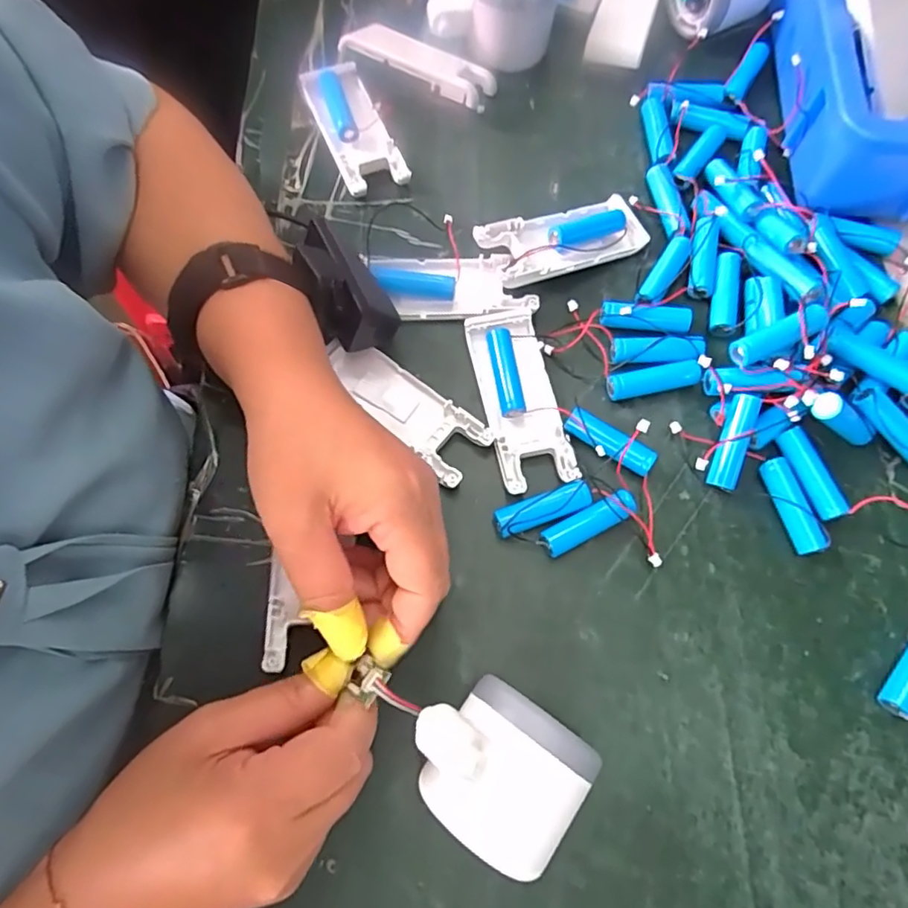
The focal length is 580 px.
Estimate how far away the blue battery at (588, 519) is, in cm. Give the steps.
Edges: (546, 546), (634, 498)
Actual size: about 5.2 cm
Size in the image = sqrt((634 - 546)^2 + (546 - 498)^2) = 100 px
Distance = focal length * actual size / size in the image = 580 * 5.2 / 100 = 30.2 cm
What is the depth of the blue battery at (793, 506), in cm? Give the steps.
Edges: (769, 459), (816, 553)
Actual size: about 5.4 cm
Size in the image = sqrt((816 - 769)^2 + (553 - 459)^2) = 105 px
Distance = focal length * actual size / size in the image = 580 * 5.4 / 105 = 29.8 cm
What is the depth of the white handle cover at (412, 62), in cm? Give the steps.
Edges: (343, 35), (495, 93)
Actual size: about 11.2 cm
Size in the image = sqrt((495 - 343)^2 + (93 - 35)^2) = 163 px
Distance = focal length * actual size / size in the image = 580 * 11.2 / 163 = 39.9 cm
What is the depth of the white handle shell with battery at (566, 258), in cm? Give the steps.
Edges: (479, 247), (633, 211)
Actual size: about 9.4 cm
Size in the image = sqrt((633 - 479)^2 + (247 - 211)^2) = 158 px
Distance = focal length * actual size / size in the image = 580 * 9.4 / 158 = 34.5 cm
